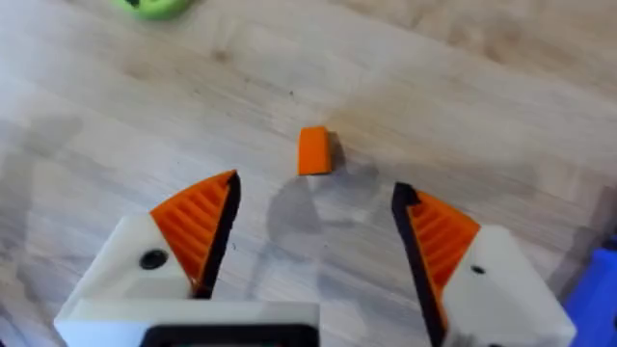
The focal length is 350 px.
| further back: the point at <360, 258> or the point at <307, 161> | The point at <360, 258>. |
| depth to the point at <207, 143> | 337 mm. |
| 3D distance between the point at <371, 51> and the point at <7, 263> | 417 mm. |
